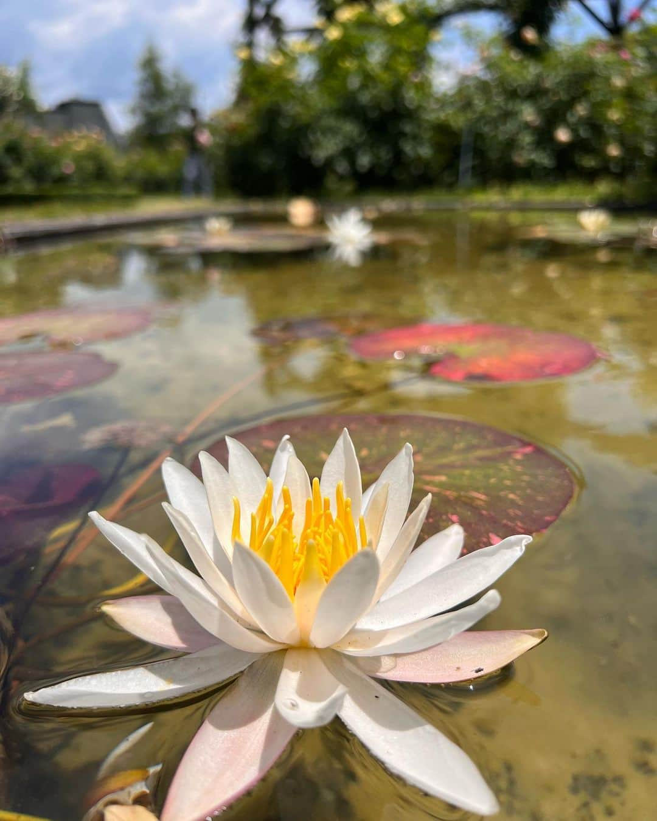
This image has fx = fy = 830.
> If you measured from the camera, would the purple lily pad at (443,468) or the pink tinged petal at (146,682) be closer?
The closer one is the pink tinged petal.
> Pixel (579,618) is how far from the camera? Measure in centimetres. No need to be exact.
Somewhere near 23 centimetres.
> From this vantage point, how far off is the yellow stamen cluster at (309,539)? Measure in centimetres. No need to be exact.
Estimated at 21 centimetres.
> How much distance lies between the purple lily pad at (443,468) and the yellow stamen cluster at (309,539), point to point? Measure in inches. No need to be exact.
approx 4 inches
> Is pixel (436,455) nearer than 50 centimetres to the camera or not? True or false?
True
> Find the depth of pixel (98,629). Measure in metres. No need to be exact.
The depth is 0.23 metres.
